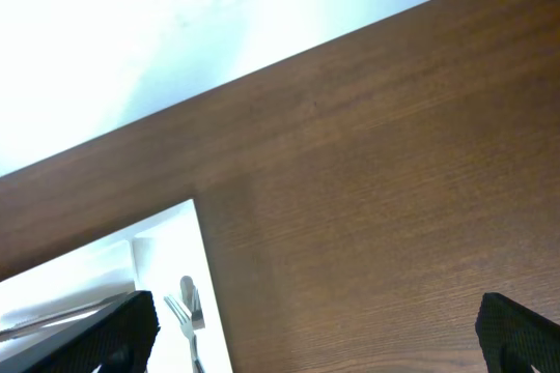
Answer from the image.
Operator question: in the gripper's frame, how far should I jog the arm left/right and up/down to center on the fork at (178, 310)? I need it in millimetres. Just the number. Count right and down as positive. [-166, 238]
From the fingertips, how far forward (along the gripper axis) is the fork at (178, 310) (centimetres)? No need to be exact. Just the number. 24
